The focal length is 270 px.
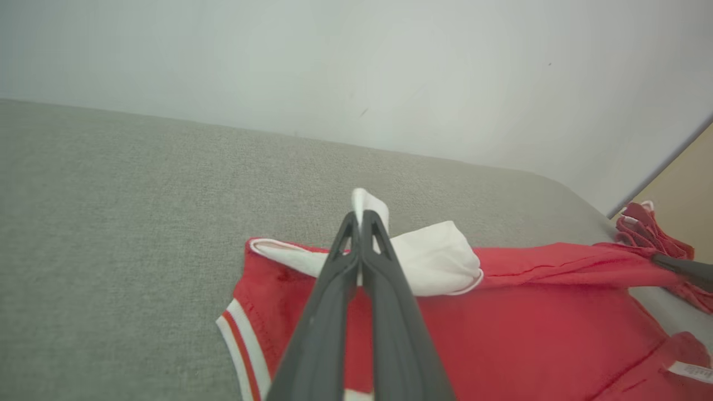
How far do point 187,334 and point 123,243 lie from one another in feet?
0.249

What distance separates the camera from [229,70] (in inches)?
16.23

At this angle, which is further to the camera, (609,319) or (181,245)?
(609,319)

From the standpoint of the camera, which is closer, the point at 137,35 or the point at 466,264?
the point at 466,264

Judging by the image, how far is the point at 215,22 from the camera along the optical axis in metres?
0.368

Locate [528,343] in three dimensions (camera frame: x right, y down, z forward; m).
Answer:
(0.138, 0.106, 0.209)

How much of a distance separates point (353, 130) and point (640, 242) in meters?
0.513

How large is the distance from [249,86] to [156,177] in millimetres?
285

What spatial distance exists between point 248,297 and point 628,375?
1.021 ft

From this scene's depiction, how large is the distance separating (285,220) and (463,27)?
485 mm

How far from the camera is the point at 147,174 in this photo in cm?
21.3

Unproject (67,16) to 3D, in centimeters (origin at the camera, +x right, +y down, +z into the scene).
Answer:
(-37.0, -24.9, 31.3)

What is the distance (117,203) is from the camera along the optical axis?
183 mm

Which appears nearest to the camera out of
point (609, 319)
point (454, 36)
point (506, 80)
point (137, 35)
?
point (609, 319)

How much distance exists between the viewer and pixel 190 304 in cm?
15.0

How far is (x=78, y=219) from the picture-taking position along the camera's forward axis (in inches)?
6.48

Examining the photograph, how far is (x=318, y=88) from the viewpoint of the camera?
0.469 meters

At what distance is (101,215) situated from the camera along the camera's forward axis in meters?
0.172

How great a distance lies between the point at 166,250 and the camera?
0.169 metres

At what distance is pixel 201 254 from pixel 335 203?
12.2 cm

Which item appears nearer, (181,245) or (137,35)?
(181,245)

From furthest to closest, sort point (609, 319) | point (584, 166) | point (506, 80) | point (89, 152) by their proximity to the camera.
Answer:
point (584, 166) > point (506, 80) > point (609, 319) > point (89, 152)

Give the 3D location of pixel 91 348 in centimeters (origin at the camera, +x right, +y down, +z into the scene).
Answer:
(-12.6, 6.6, 12.1)
